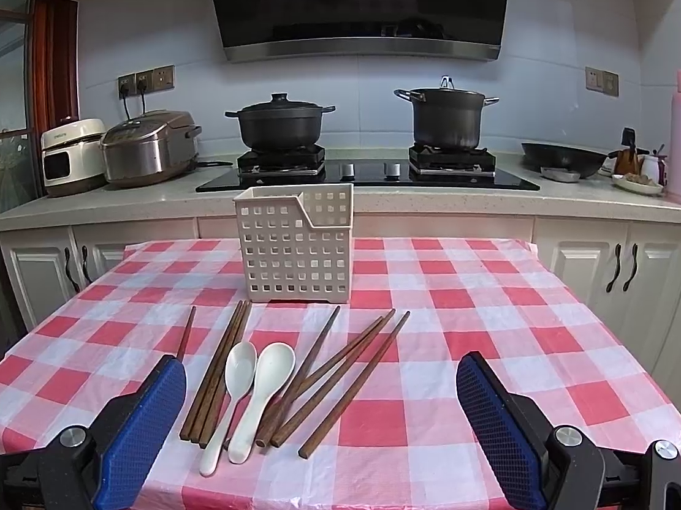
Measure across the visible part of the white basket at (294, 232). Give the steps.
Physical size ≈ 14.3 cm
Edge pixels: (241, 243), (351, 243)
Apparent size = 351 - 241 = 110 px
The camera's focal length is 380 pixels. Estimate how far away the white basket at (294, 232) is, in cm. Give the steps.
Distance = focal length * physical size / apparent size = 380 * 14.3 / 110 = 49.4 cm
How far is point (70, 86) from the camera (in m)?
1.208
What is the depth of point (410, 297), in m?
0.516
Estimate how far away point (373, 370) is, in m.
0.370
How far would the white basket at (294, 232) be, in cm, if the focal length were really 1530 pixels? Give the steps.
Distance = focal length * physical size / apparent size = 1530 * 14.3 / 110 = 198.9 cm
